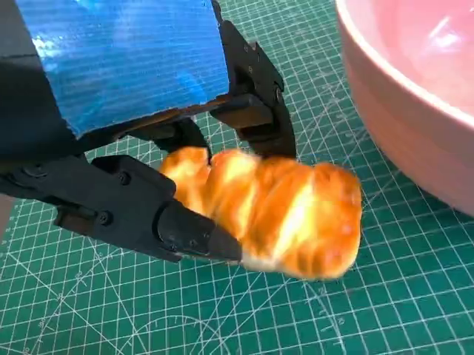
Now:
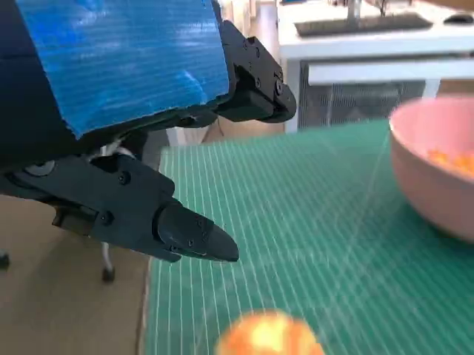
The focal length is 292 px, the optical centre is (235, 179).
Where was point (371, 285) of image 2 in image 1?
[303, 292]
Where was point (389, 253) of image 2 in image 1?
hidden
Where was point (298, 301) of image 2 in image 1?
[184, 318]
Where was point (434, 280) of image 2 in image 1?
[415, 286]
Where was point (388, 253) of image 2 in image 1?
hidden
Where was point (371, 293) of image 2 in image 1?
[298, 308]
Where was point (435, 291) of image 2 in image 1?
[411, 307]
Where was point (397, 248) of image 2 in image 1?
[368, 218]
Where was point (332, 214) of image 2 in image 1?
hidden
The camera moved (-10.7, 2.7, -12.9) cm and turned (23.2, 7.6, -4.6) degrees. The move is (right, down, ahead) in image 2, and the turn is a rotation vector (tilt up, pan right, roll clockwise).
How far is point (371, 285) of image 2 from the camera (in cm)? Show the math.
In image 1: (303, 292)
Lens distortion: small
Without the rotation = (303, 292) rotated by (-23.2, -7.6, 4.6) degrees = (260, 465)
Disparity in y = 465 - 285 = 180 px
Pixels from centre = 465 - 179 = 286 px
Depth = (focal length * move down - pixels from centre * move ahead) / disparity = (292 * 2.7 - 286 * (-12.9)) / 180 = (788.4 - (-3689.4)) / 180 = 4477.8 / 180 = 24.9 cm
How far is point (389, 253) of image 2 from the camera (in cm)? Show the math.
In image 1: hidden, so can't triangulate
Estimated depth ≈ 27.6 cm
